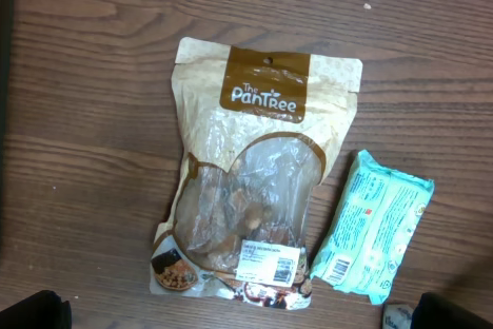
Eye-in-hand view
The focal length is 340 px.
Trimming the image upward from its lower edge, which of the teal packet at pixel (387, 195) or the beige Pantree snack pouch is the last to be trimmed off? the beige Pantree snack pouch
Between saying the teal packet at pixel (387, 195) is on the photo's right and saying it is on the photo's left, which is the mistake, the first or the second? the second
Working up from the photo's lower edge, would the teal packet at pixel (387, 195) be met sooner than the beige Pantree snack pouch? yes
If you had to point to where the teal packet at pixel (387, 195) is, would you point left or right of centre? right
